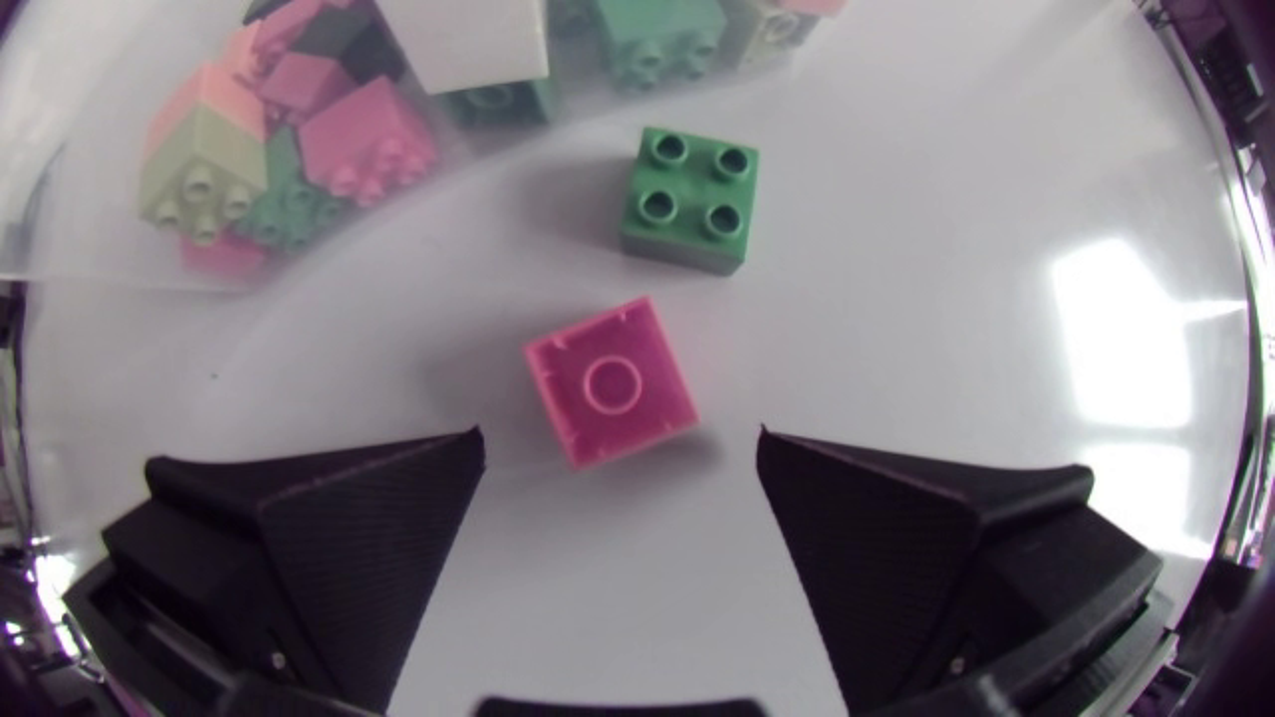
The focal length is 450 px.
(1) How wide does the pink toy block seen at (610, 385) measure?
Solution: 3.1 cm
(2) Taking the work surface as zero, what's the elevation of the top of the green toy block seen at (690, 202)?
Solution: 2.3 cm
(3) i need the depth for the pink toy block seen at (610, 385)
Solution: 10.5 cm
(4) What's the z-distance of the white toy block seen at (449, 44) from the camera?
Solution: 7.3 cm
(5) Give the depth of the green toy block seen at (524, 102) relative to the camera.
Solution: 11.3 cm
